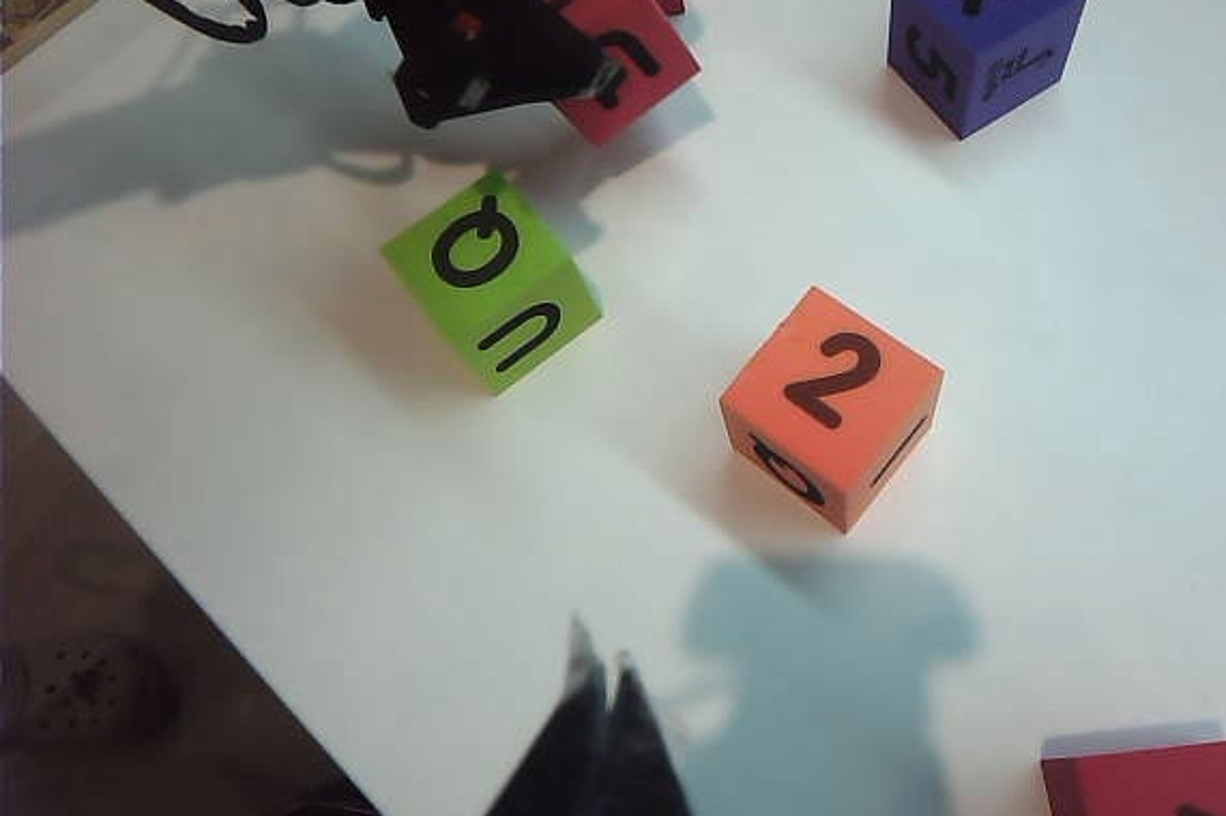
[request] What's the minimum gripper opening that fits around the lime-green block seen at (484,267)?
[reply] About 0.050 m
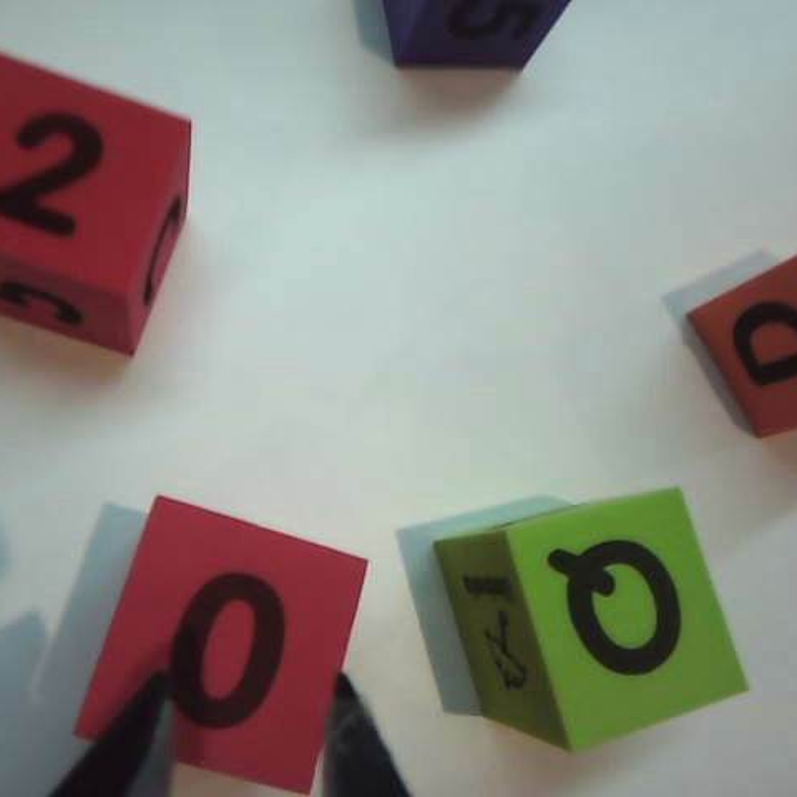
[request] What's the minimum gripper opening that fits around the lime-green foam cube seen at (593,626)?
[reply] About 0.067 m
